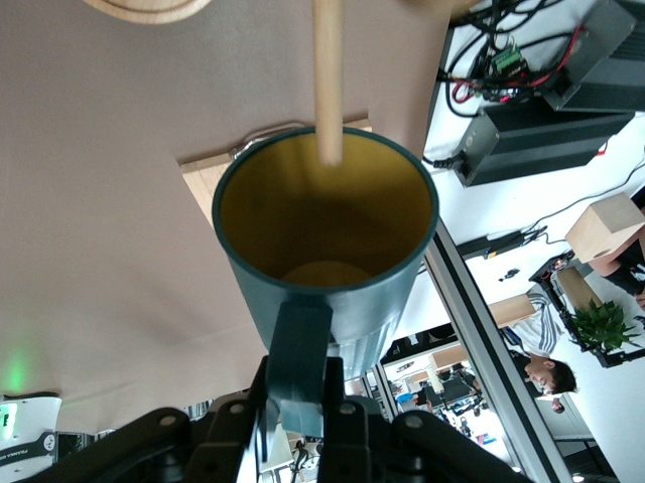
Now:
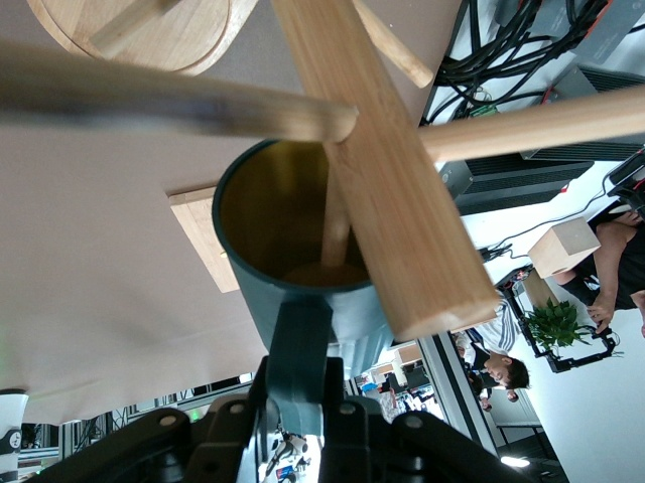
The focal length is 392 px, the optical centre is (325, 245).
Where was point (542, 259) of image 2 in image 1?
[582, 241]
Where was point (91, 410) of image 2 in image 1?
[124, 418]
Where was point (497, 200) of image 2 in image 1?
[527, 163]
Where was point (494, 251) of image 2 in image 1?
[528, 233]
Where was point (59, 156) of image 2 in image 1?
[66, 117]
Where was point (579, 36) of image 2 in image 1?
out of view
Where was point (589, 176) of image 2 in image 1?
[629, 137]
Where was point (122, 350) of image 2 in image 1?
[149, 349]
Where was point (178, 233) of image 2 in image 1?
[194, 211]
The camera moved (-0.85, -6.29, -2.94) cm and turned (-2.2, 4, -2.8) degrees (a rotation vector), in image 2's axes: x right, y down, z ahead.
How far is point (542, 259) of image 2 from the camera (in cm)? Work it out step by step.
In image 1: (582, 241)
Lens distortion: small
With the camera's turn undone = (582, 241) rotated by (2.2, -4, 2.8) degrees = (545, 238)
Parallax in y = 238 - 259 = -21 px
Pixels from centre = 238 - 245 = -7 px
Depth = (focal length * move down - pixels from centre * move ahead) / parallax = (392 * (-6.29) - (-7) * (-2.94)) / (-21) = (-2465.68 - 20.58) / (-21) = -2486.26 / (-21) = 118.4 cm
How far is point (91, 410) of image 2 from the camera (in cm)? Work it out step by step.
In image 1: (124, 418)
Lens distortion: small
With the camera's turn undone = (124, 418) rotated by (2.2, -4, 2.8) degrees = (83, 396)
Parallax in y = 396 - 410 = -14 px
Pixels from centre = 396 - 245 = 151 px
Depth = (focal length * move down - pixels from centre * move ahead) / parallax = (392 * (-6.29) - 151 * (-2.94)) / (-14) = (-2465.68 - (-443.94)) / (-14) = -2021.74 / (-14) = 144.4 cm
